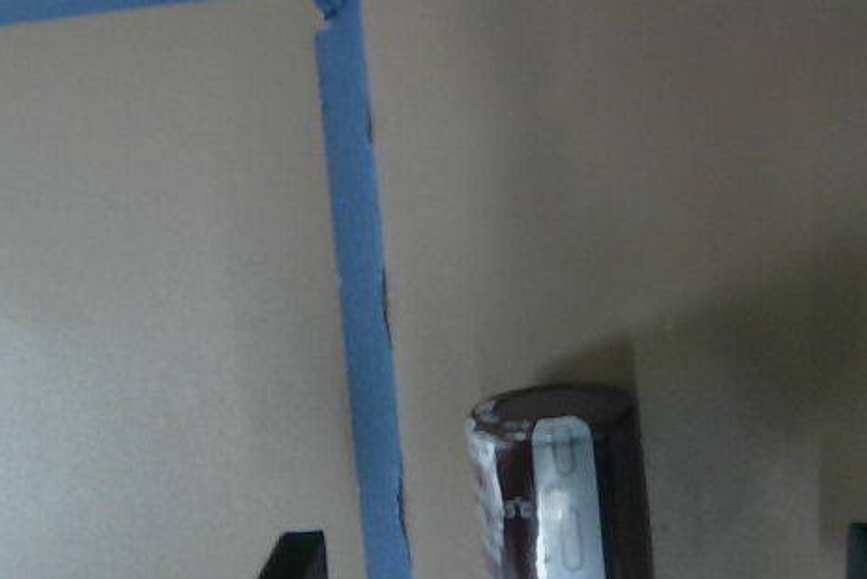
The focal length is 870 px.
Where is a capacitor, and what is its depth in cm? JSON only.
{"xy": [555, 450], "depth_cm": 14.0}
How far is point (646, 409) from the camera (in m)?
0.17
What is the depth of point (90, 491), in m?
0.19
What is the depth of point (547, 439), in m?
0.14
